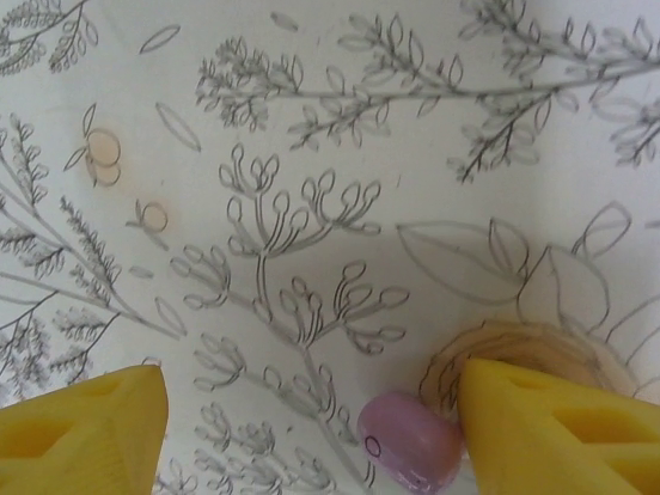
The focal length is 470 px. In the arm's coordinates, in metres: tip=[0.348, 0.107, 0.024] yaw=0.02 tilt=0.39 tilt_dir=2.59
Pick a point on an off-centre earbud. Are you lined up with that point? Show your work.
Off-centre earbud: pixel (409, 454)
Spot straight below the gripper: (330, 353)
Gap right in the picture ~ 0.019 m
Gap up in the picture ~ -0.014 m
Picture right, in the arm's axes = (cos(yaw), sin(yaw)) = (cos(0.02), sin(0.02)) = (1.000, 0.020)
Picture up, in the arm's axes = (-sin(yaw), cos(yaw)) = (-0.020, 1.000)
Move = gap right * picture right + gap up * picture up = 0.019 * (1.000, 0.020) + (-0.014) * (-0.020, 1.000) = (0.019, -0.014) m
Goal = tip + move = (0.348, 0.107) + (0.019, -0.014) = (0.367, 0.093) m
Distance to move = sqrt(0.019**2 + (-0.014)**2) = 0.024 m
Lined up (within 0.02 m)? 0.024 >= 0.02, so no
